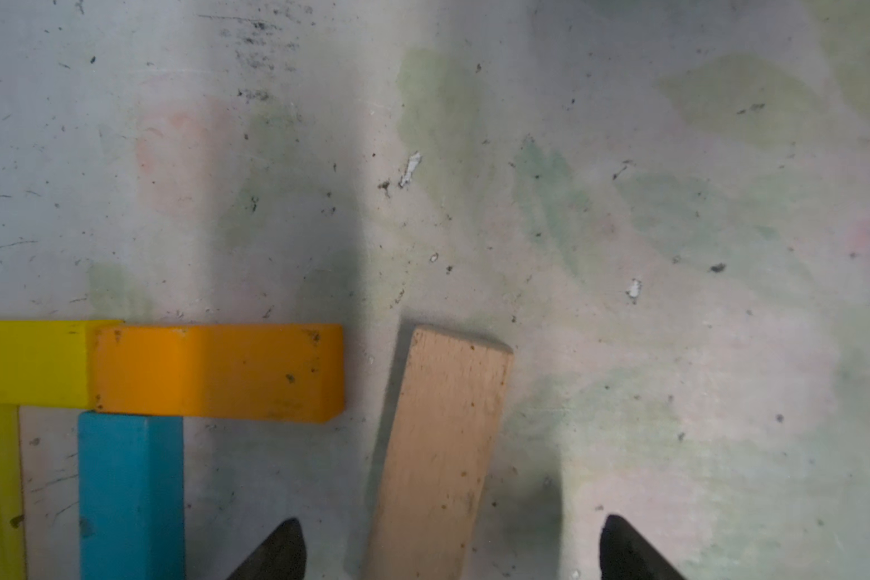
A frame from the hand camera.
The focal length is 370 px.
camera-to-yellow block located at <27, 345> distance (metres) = 0.132
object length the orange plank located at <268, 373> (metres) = 0.087
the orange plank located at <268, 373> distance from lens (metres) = 0.117
